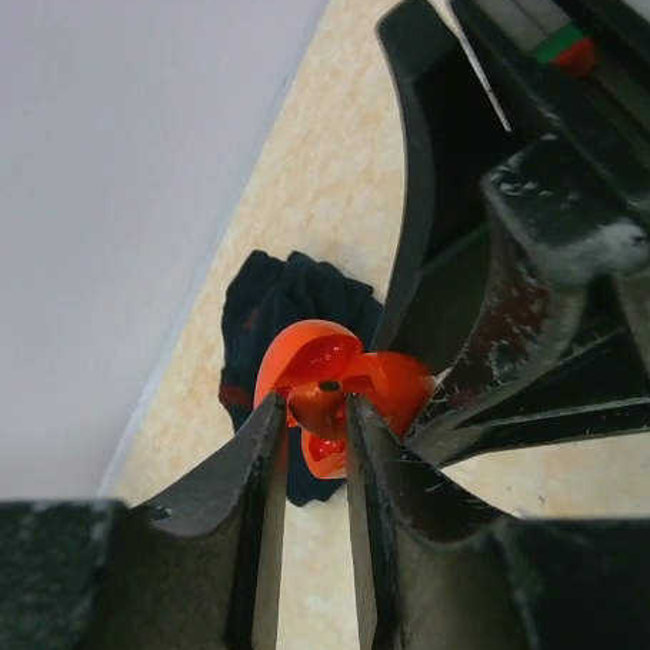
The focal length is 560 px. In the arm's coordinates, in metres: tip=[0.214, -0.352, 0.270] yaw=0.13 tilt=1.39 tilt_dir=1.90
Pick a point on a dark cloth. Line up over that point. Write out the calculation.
Dark cloth: pixel (275, 293)
Where the gripper would land: (322, 409)
Error right in the image ≈ -0.218 m
Error up in the image ≈ 0.182 m
Image right, in the arm's axes = (cos(yaw), sin(yaw)) = (cos(0.13), sin(0.13)) = (0.992, 0.130)
Image up, in the arm's axes = (-sin(yaw), cos(yaw)) = (-0.130, 0.992)
Move = error right * image right + error up * image up = -0.218 * (0.992, 0.130) + 0.182 * (-0.130, 0.992) = (-0.240, 0.152) m
Target = tip + move = (0.214, -0.352) + (-0.240, 0.152) = (-0.026, -0.200) m
Distance to move = sqrt((-0.240)^2 + 0.152^2) = 0.284 m
Lined up before moving (within 0.02 m)? 0.284 >= 0.02, so no
